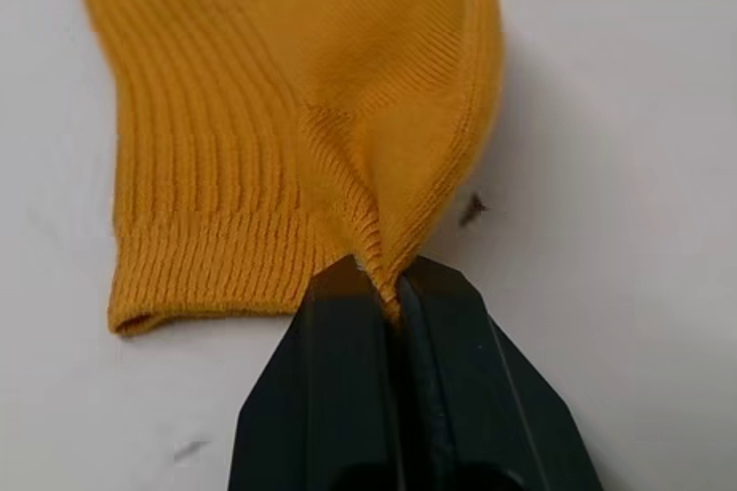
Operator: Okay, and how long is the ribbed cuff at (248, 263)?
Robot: 1.6 in.
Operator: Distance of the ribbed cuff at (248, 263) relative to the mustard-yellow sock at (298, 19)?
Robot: 2.3 in.
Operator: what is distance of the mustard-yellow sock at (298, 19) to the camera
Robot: 5.3 in.
